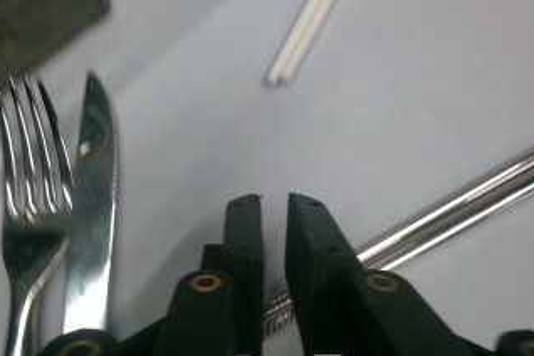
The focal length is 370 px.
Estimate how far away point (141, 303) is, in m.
0.113
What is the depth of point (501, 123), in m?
0.134
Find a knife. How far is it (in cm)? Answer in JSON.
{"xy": [93, 195], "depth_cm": 12.3}
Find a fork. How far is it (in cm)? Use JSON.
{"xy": [36, 192], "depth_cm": 12.3}
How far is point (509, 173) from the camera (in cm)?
12.8
